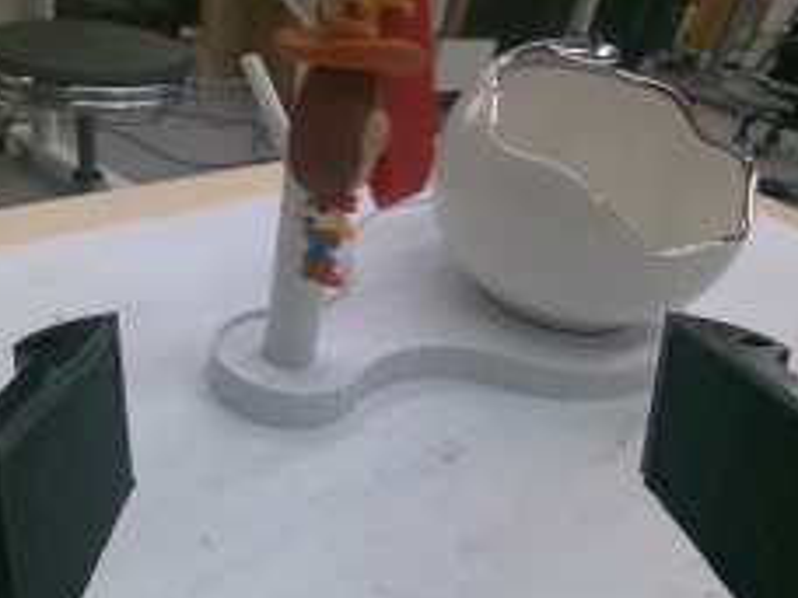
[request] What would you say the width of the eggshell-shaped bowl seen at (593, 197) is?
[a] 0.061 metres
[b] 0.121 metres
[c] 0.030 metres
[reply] b
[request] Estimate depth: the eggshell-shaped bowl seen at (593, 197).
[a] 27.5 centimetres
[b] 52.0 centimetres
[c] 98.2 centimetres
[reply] a
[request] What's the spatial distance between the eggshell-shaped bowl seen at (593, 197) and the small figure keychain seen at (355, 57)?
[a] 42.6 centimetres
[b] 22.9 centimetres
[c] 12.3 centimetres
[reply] c
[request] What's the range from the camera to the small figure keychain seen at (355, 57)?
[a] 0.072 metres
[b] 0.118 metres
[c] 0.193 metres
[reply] c
